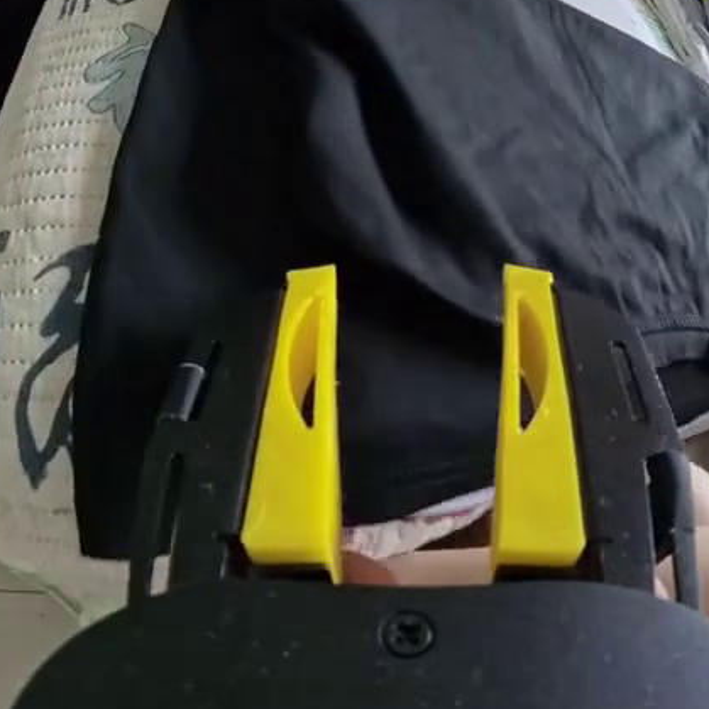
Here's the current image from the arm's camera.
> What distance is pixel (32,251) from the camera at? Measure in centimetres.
Somewhere near 16.9 cm.
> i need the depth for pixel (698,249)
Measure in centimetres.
29.2 cm or so.
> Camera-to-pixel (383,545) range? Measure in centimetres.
Looks like 19.7 cm.
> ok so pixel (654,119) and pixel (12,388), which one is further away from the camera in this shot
Pixel (654,119) is deeper.
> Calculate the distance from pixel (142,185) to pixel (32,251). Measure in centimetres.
The distance is about 5.4 cm.
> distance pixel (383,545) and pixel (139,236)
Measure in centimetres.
Approximately 15.9 cm.
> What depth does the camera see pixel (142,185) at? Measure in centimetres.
Looks like 17.8 cm.
